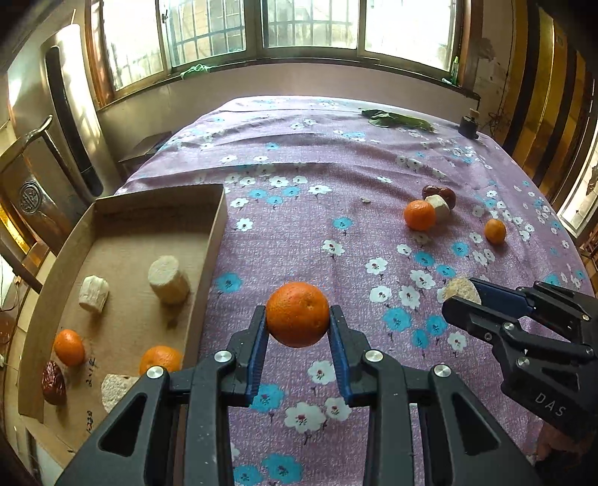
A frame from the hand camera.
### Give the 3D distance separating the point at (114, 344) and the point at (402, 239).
It's about 30.0 centimetres.

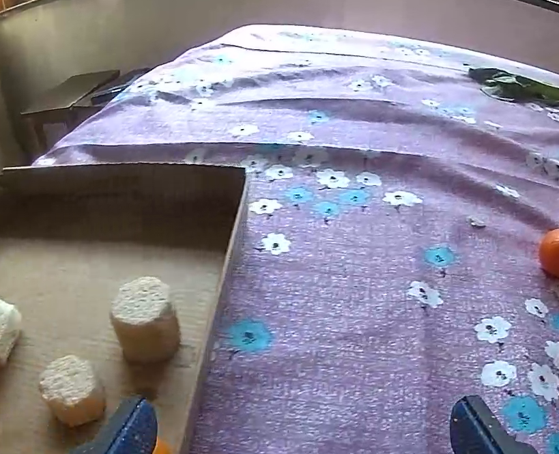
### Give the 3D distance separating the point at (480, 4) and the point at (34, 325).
It's about 139.0 centimetres.

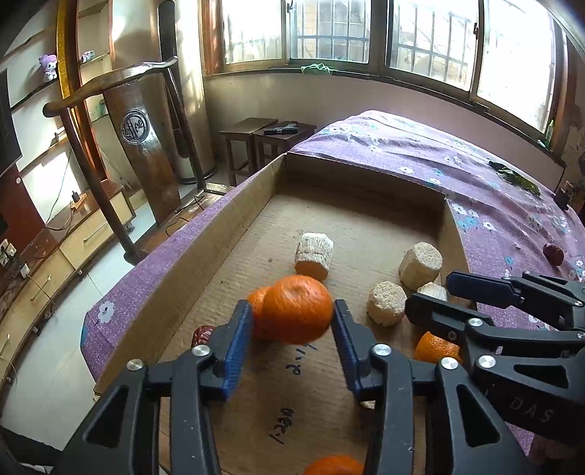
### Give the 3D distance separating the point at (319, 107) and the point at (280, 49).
It's about 64.8 centimetres.

